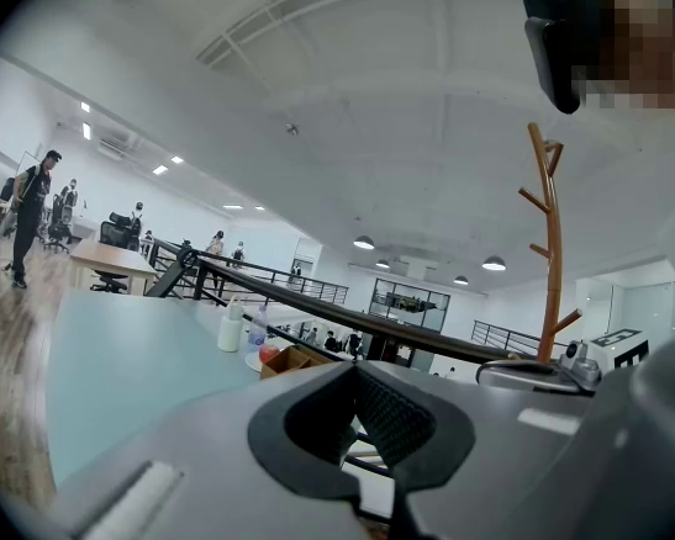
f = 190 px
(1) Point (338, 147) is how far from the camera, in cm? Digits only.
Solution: 335.4
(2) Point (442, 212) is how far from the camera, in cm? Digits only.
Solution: 413.1
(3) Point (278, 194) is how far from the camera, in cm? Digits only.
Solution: 368.2
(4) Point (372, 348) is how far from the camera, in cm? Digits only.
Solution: 75.3
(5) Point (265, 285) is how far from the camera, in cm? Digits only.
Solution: 103.9
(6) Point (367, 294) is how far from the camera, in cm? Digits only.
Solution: 808.2
